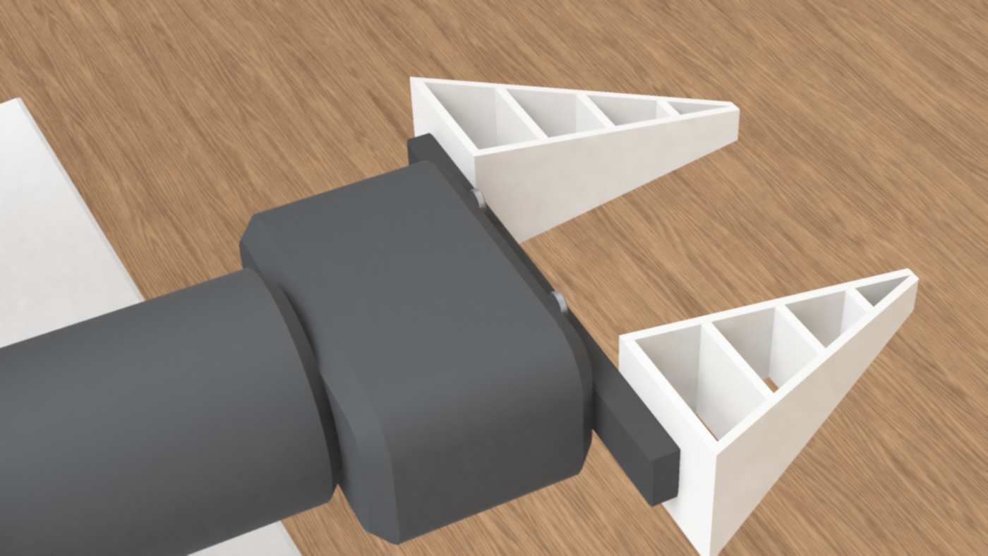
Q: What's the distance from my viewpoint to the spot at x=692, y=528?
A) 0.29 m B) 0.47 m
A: A)
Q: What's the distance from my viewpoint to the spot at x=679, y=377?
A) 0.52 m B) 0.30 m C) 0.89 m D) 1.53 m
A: B)
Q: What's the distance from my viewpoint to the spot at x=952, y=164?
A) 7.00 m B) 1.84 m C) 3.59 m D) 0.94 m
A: B)
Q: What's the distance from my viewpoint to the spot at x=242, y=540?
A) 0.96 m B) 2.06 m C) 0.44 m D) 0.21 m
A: C)
